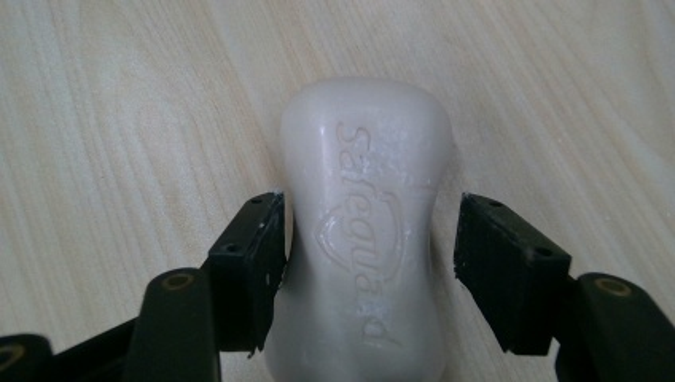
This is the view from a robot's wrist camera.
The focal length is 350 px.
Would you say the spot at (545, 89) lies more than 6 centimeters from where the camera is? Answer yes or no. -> Yes
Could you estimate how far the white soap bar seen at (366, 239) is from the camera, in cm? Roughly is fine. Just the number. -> 8
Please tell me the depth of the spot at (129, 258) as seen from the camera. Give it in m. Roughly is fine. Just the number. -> 0.12
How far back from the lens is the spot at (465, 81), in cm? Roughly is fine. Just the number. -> 13
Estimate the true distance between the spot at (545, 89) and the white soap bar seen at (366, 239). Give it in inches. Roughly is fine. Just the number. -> 4
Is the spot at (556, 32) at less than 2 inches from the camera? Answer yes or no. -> No
